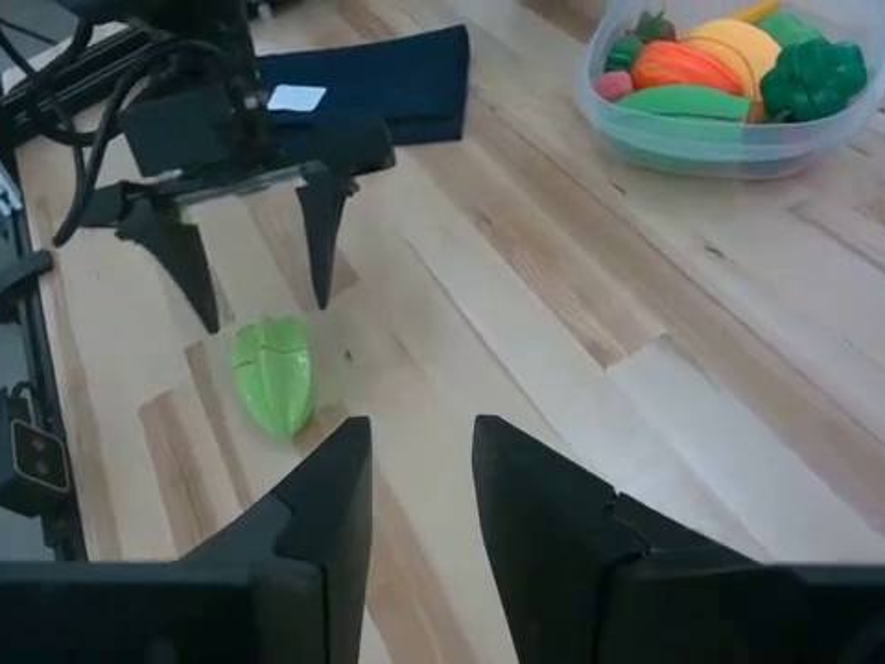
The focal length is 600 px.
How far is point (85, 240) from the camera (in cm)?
52.6
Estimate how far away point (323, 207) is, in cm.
33.0
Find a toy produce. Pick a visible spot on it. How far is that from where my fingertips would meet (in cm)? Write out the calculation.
Where the fingertips would meet: at (426, 438), depth ≈ 10.9 cm
Toy produce: at (817, 76), depth ≈ 33.6 cm
Ahead = object depth - fingertip depth = 33.6 - 10.9 = 22.7 cm
Right of the fingertips ≈ 24.4 cm
Down from the fingertips ≈ -16.6 cm
Total distance = √(ahead² + right² + down²) = √(22.7² + 24.4² + (-16.6)²) = 37.2 cm
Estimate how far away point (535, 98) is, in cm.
47.3
